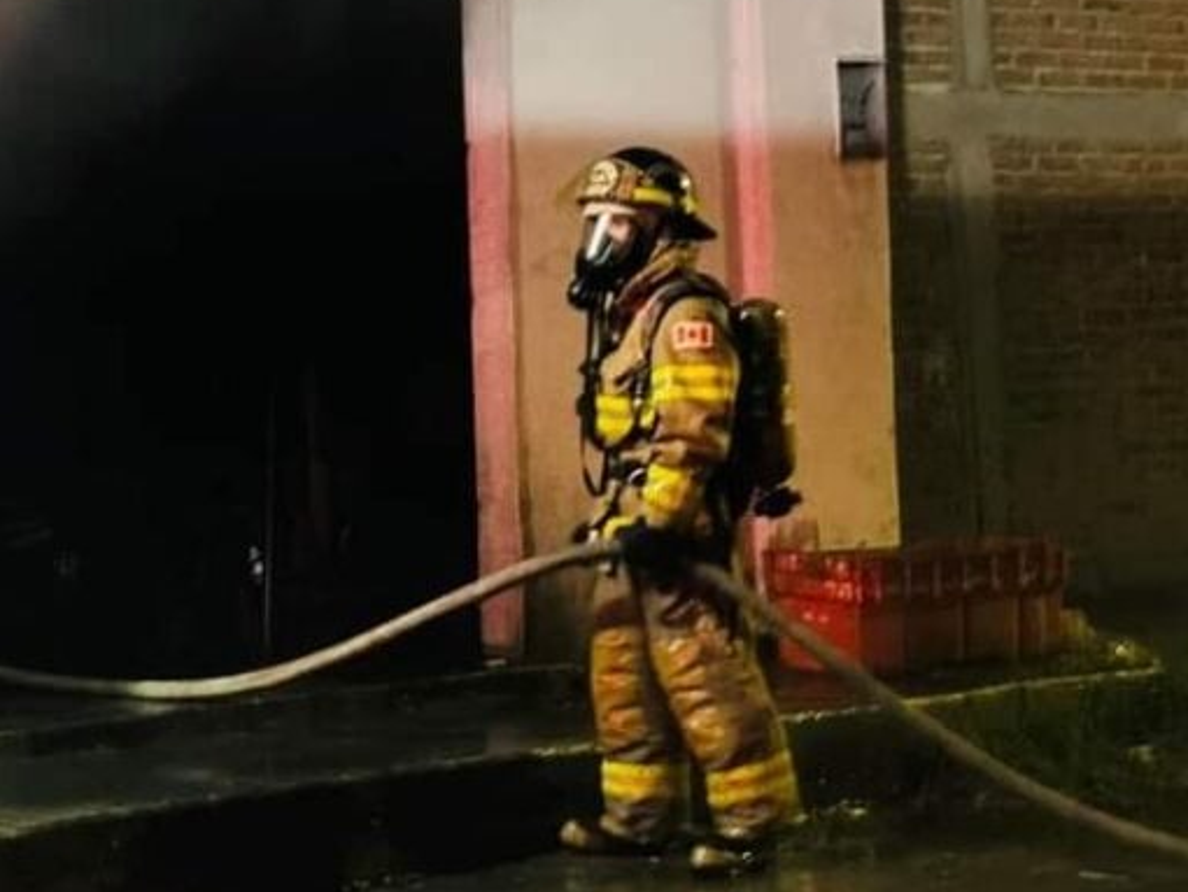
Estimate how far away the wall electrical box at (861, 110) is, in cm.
1095.3
